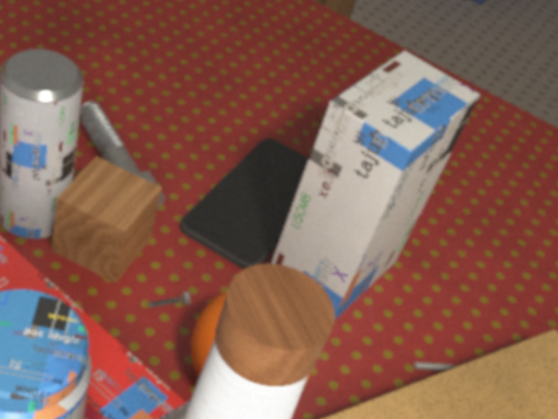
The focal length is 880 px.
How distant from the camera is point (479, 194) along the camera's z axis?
0.795 metres

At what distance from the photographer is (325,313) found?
240mm

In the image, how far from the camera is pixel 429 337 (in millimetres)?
658

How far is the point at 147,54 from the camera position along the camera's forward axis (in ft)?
2.712

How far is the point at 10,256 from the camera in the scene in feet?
1.859

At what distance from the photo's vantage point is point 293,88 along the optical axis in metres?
0.843

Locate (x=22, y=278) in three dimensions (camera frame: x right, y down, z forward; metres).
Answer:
(-0.166, 0.044, 0.556)

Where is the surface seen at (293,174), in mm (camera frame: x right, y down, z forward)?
(11, -29, 741)

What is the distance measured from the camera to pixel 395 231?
635 millimetres

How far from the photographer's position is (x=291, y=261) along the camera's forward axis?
63.8cm

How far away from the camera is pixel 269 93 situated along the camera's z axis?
829 millimetres
